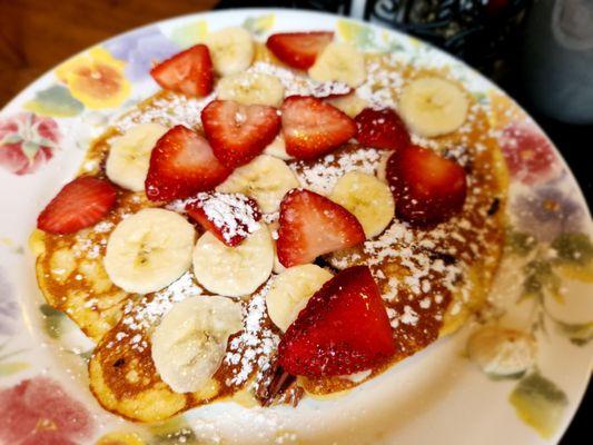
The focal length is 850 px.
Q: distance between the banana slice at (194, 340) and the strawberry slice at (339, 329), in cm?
4.7 cm

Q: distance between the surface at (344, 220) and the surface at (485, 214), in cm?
5.5 cm

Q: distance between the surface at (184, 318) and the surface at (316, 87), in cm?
11.6 cm

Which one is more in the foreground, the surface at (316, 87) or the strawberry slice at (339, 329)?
the strawberry slice at (339, 329)

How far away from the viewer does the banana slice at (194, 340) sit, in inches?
10.6 in

